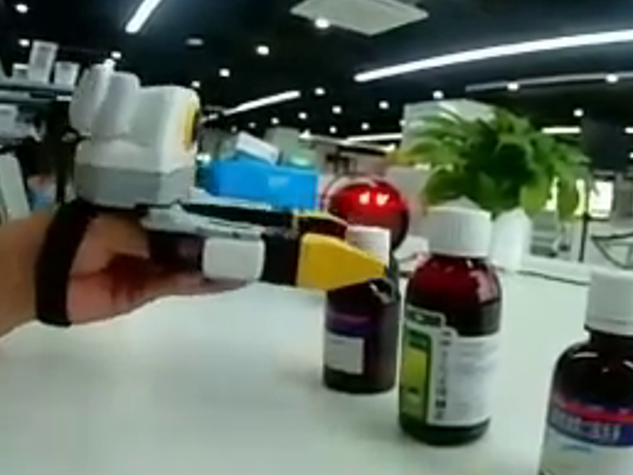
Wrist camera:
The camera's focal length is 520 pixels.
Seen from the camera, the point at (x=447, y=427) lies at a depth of twenty-four centimetres.
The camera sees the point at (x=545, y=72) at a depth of four hundred fifty-five centimetres.
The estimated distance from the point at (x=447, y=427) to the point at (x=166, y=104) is twenty-three centimetres.
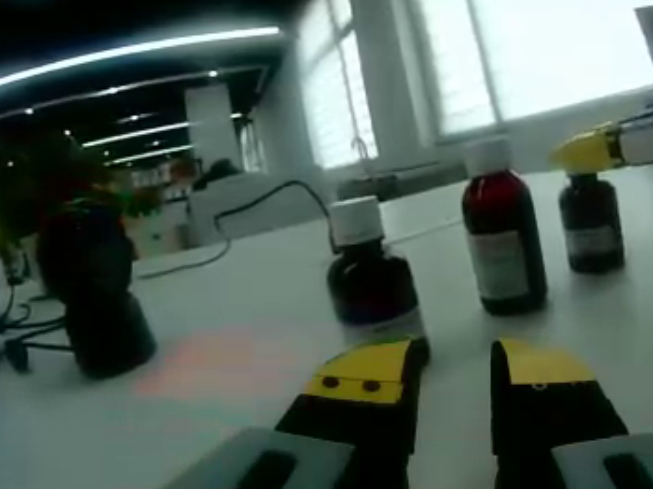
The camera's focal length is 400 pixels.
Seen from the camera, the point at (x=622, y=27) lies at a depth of one hundred three centimetres.
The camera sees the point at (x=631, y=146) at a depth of eighteen centimetres.
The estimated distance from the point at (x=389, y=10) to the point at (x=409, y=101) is sixty-five centimetres.
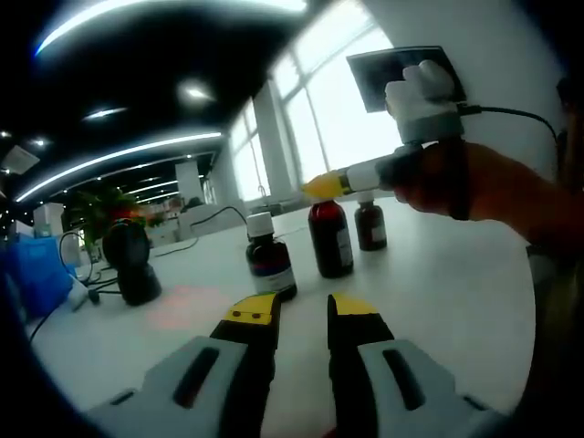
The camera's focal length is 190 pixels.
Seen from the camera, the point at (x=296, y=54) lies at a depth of one hundred seventy-three centimetres.
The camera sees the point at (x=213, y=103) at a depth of two hundred sixty-seven centimetres.
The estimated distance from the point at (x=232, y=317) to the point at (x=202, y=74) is three hundred six centimetres.
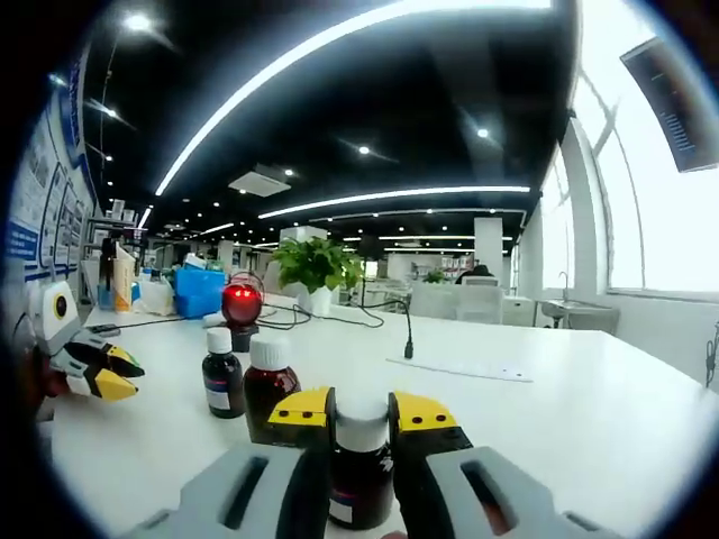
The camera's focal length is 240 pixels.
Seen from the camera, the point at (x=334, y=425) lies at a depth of nine centimetres.
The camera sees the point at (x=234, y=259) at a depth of five hundred sixteen centimetres.
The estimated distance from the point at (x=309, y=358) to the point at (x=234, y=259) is five hundred seventy-six centimetres.
